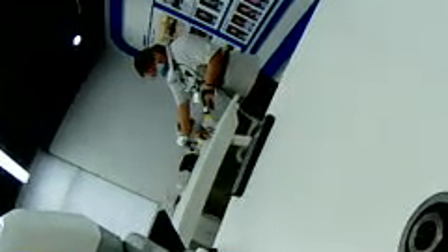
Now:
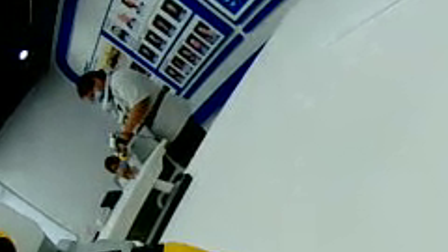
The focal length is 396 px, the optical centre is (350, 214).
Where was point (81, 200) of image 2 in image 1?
[158, 168]
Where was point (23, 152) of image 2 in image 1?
[93, 131]
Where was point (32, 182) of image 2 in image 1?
[107, 159]
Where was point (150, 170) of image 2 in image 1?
[225, 128]
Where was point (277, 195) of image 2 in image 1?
[382, 108]
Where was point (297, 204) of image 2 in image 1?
[410, 111]
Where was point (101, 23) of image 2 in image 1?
out of view
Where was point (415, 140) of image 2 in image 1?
out of view
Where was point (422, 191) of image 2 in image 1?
out of view
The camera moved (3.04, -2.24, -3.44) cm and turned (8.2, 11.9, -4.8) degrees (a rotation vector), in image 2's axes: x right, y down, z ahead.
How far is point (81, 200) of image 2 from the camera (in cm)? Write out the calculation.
Match in image 1: (158, 168)
Lens distortion: too large to triangulate
Depth by eye ≈ 356.8 cm
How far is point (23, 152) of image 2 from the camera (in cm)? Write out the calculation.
Match in image 1: (93, 131)
Lens distortion: too large to triangulate
Depth by eye ≈ 322.1 cm
